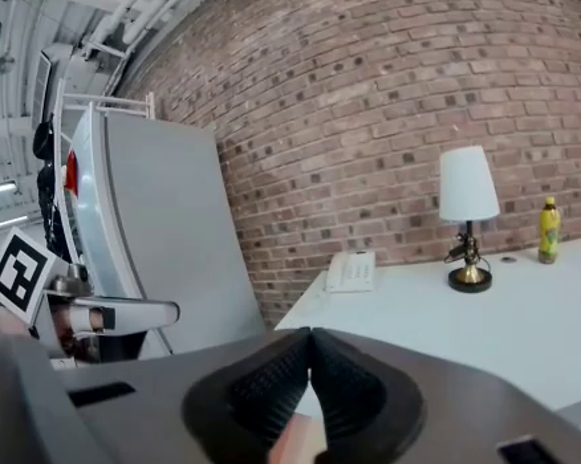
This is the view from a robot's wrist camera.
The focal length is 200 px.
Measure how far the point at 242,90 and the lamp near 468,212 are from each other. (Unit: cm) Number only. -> 103.7
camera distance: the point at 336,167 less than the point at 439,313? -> No.
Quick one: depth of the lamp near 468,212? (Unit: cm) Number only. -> 36.5
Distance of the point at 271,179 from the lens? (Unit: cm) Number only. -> 89.3
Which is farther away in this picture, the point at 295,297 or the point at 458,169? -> point at 295,297
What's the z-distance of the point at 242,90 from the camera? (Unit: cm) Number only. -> 85.3
